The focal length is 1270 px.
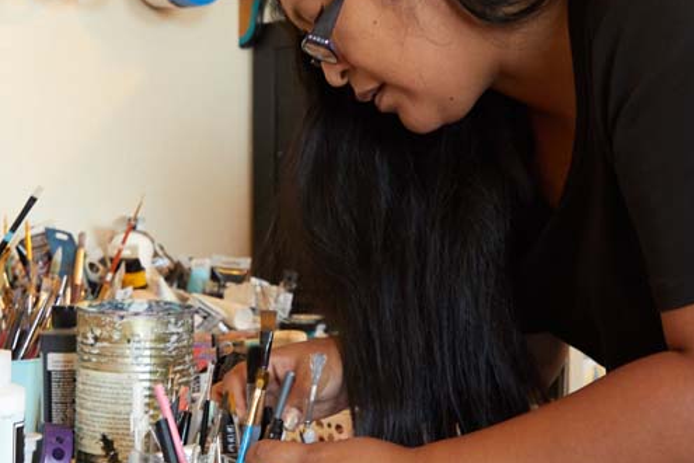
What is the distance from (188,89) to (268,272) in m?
0.41

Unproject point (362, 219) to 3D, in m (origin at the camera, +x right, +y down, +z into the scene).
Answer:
(0.01, -0.01, 1.30)

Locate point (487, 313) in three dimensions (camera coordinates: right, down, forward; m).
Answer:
(0.13, 0.08, 1.24)

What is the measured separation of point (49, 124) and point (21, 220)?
1.73ft

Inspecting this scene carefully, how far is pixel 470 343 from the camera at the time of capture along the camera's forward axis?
1244 millimetres

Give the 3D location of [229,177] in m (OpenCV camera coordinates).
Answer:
(-0.21, -0.09, 2.21)

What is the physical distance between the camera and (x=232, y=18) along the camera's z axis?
2198mm

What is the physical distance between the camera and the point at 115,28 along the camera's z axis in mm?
2021

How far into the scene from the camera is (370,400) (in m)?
1.24

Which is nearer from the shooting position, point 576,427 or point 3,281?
point 576,427

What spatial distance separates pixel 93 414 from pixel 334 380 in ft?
0.78

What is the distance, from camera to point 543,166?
1.27 metres

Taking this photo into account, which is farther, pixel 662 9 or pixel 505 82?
pixel 505 82

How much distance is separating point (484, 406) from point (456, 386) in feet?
0.12

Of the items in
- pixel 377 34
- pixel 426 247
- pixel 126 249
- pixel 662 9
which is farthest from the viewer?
pixel 126 249

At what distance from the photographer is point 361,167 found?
129 centimetres

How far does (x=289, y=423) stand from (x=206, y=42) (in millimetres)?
1159

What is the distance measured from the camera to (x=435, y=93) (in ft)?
3.54

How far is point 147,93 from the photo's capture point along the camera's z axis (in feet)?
6.81

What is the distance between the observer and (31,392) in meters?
1.27

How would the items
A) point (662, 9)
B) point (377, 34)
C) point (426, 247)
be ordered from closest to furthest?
point (662, 9)
point (377, 34)
point (426, 247)

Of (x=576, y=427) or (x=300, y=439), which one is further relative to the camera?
(x=300, y=439)

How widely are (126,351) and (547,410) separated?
0.50m
